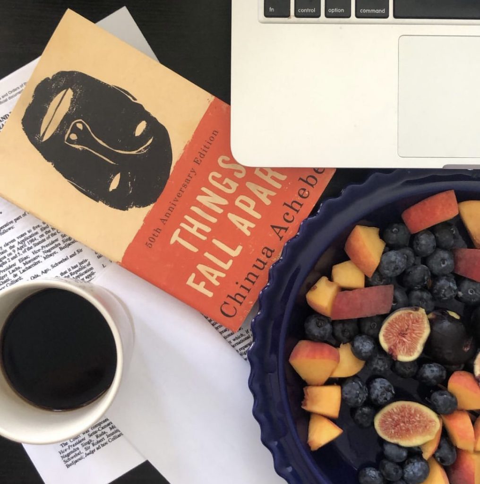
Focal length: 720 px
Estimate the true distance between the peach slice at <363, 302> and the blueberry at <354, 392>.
2.2 inches.
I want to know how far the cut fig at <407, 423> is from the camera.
17.6 inches.
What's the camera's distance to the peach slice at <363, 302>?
17.6 inches.
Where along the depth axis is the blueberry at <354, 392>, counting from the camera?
17.6 inches.
